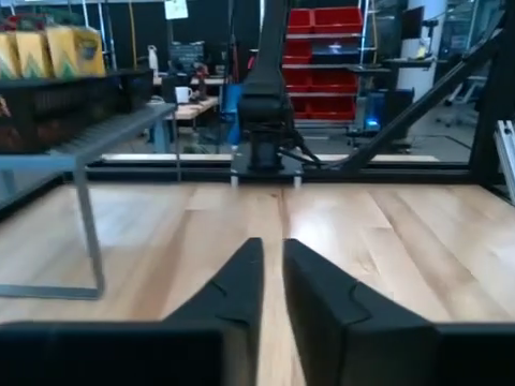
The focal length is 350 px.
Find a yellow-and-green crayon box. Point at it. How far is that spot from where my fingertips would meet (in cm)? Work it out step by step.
Where the fingertips would meet: pixel (274, 256), depth ≈ 11.0 cm
Yellow-and-green crayon box: pixel (32, 41), depth ≈ 35.4 cm
Ahead = object depth - fingertip depth = 35.4 - 11.0 = 24.4 cm
Right of the fingertips ≈ -22.6 cm
Down from the fingertips ≈ -17.9 cm
Straight-line distance = sqrt(ahead^2 + right^2 + down^2) = sqrt(24.4^2 + (-22.6)^2 + (-17.9)^2) = 37.8 cm
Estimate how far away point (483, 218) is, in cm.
46.3
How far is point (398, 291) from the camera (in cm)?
32.3
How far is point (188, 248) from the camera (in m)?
0.405
